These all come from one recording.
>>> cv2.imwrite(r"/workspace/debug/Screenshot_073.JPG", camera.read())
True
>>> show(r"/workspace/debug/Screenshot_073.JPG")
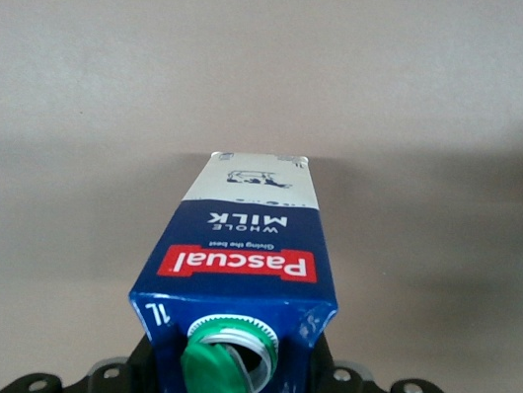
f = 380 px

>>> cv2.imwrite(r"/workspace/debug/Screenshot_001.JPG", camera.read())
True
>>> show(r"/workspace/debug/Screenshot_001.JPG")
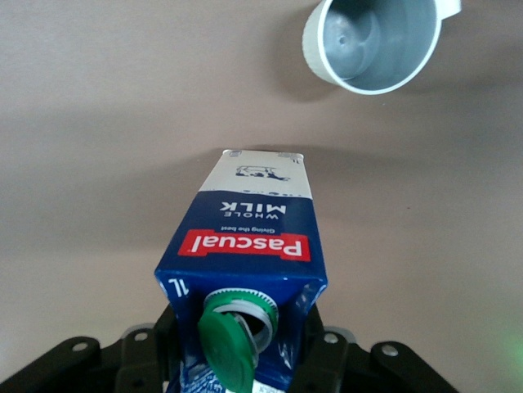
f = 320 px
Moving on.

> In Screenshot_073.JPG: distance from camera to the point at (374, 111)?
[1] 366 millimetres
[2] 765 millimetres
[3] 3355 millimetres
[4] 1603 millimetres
1
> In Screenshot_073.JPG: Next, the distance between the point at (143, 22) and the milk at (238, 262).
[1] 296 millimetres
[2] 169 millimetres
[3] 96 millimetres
1
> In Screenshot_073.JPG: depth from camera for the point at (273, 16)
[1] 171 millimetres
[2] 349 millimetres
2
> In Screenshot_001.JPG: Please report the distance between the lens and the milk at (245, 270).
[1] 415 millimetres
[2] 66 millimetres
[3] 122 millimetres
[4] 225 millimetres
3
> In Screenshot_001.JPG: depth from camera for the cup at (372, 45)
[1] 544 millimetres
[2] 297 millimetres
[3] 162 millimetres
2
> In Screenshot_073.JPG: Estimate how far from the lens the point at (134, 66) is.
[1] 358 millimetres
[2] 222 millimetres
1
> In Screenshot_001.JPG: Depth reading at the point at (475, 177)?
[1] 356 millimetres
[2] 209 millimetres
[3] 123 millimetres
1
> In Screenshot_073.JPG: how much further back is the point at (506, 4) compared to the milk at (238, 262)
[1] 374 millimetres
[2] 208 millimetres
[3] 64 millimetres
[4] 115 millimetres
2
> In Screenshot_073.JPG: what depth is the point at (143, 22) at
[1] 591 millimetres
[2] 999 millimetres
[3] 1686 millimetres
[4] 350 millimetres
4
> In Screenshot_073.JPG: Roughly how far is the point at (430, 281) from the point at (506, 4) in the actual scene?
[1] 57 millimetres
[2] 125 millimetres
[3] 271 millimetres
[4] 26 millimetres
3
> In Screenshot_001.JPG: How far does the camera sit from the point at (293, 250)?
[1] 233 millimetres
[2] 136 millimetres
2
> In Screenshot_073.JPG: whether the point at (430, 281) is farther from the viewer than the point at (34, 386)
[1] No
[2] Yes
2
